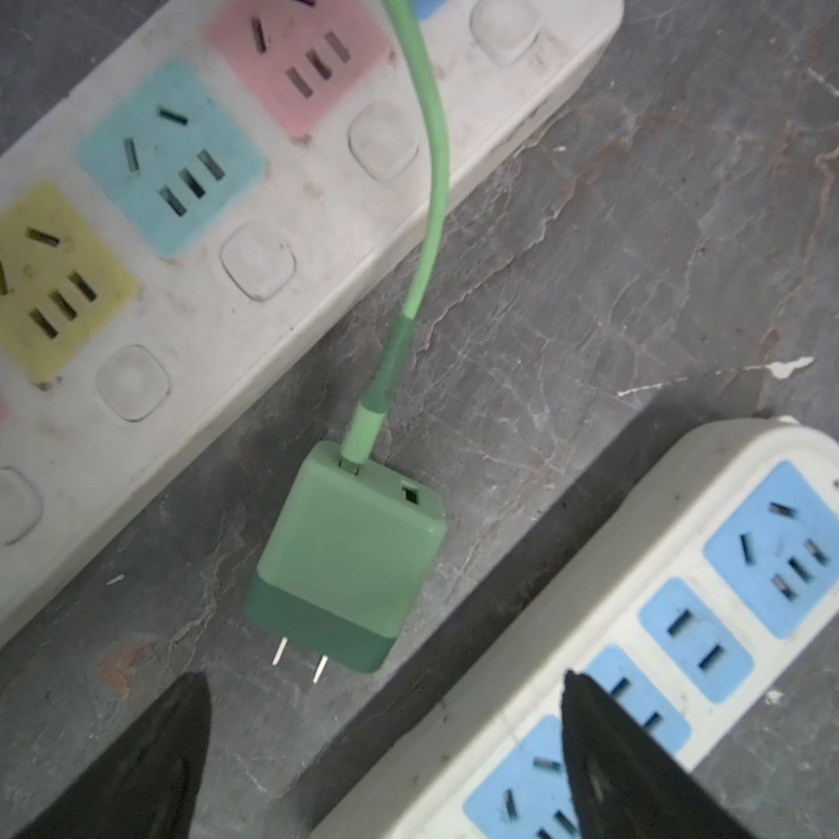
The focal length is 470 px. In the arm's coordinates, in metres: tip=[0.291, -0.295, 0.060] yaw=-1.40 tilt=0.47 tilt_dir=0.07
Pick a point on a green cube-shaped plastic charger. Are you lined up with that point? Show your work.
Green cube-shaped plastic charger: pixel (361, 528)
Going straight down, the gripper lands at: (377, 637)
Error right in the image ≈ -0.004 m
Error up in the image ≈ 0.027 m
Image right, in the arm's axes = (cos(yaw), sin(yaw)) = (cos(-1.40), sin(-1.40)) = (0.170, -0.985)
Image up, in the arm's axes = (-sin(yaw), cos(yaw)) = (0.985, 0.170)
Move = error right × image right + error up × image up = -0.004 × (0.170, -0.985) + 0.027 × (0.985, 0.170) = (0.026, 0.009) m
Goal = tip + move = (0.291, -0.295) + (0.026, 0.009) = (0.317, -0.286) m
Length of the move = √(0.026² + 0.009²) = 0.028 m
Lined up (within 0.02 m)? 0.028 ≥ 0.02, so no
